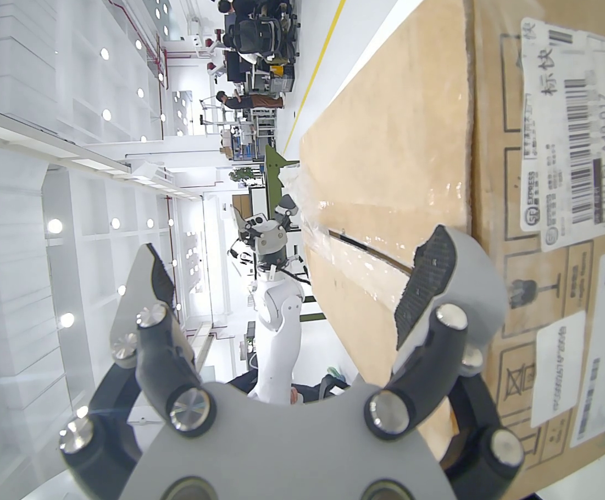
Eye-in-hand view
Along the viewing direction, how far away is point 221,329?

Estimated at 22.2 feet.

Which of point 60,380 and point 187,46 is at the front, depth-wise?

It looks like point 60,380 is nearer.

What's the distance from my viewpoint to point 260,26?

That's 10.2 feet.

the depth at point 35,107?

That's 10.7 feet.

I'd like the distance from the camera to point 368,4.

It's about 4.9 feet away.

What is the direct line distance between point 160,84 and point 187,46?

approx 3.8 feet

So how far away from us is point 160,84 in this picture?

Point 160,84 sits about 20.0 feet away.

